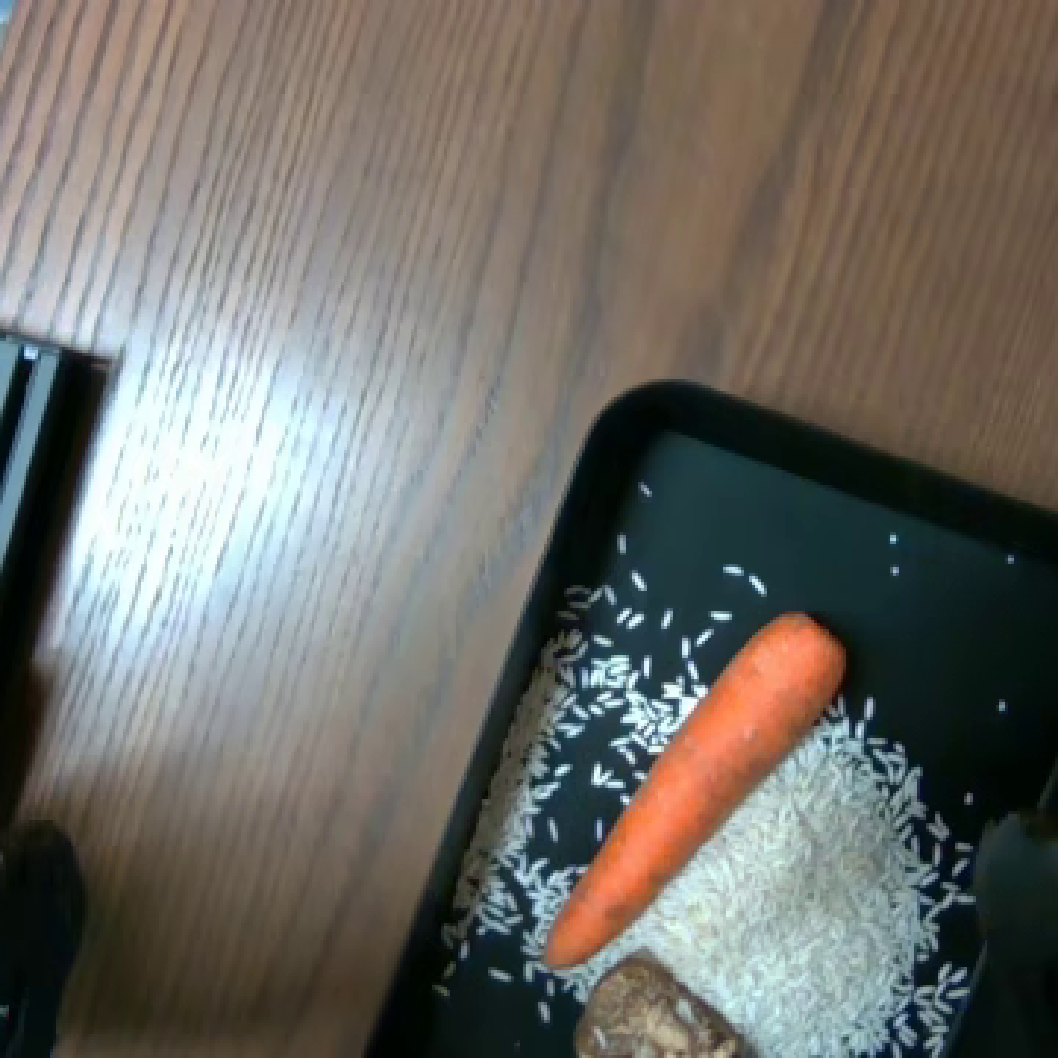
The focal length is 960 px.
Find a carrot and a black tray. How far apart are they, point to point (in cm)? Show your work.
Carrot: at (747, 724), depth ≈ 28.0 cm
Black tray: at (1035, 633), depth ≈ 29.8 cm
Gap across the image ≈ 9.8 cm
Depth gap = 29.8 - 28.0 = 1.8 cm
Distance = √(gap across the image² + depth gap²) = √(9.8² + 1.8²) = 10.0 cm
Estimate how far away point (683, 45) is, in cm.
30.2
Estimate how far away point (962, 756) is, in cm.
30.0
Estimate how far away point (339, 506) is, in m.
0.311
